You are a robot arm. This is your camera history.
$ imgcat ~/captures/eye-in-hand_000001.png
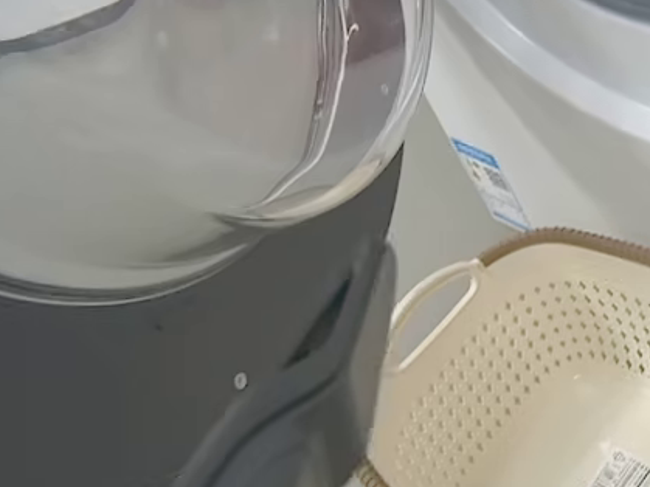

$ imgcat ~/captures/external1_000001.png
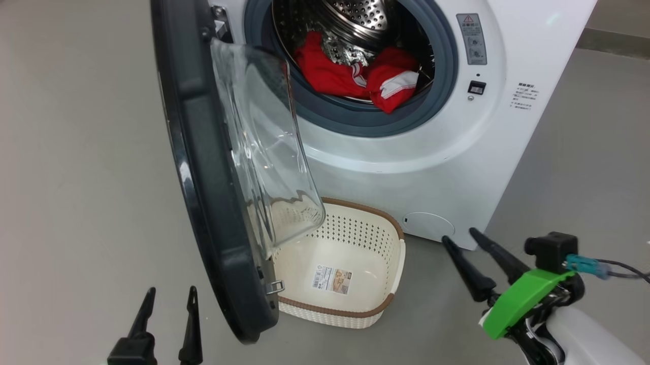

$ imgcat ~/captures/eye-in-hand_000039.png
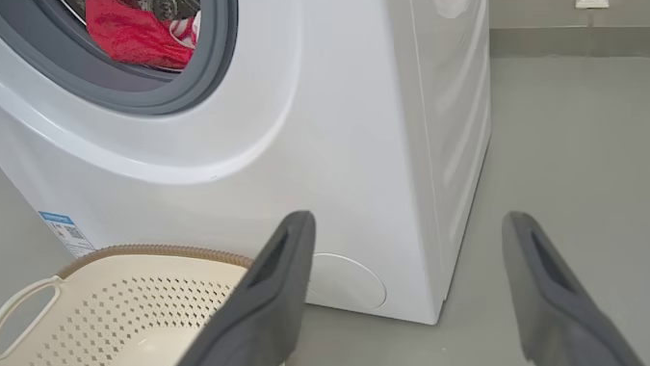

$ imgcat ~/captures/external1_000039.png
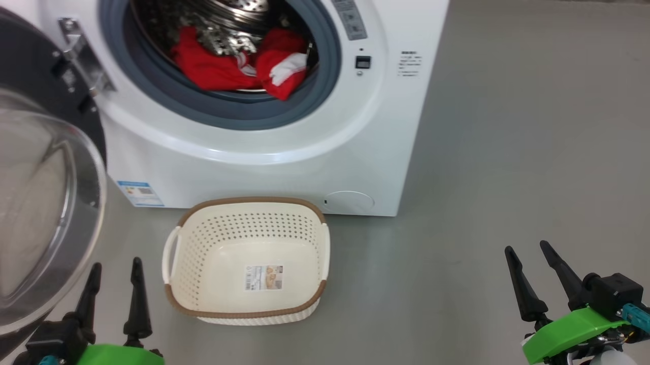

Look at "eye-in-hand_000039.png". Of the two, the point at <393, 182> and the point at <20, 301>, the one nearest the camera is the point at <393, 182>.
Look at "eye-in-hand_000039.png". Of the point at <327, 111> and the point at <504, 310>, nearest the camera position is the point at <327, 111>.
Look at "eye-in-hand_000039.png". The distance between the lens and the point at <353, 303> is 570 millimeters.
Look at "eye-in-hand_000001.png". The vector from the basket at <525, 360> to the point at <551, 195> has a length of 133 millimeters.
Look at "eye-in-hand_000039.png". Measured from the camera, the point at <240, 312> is 75 millimeters away.
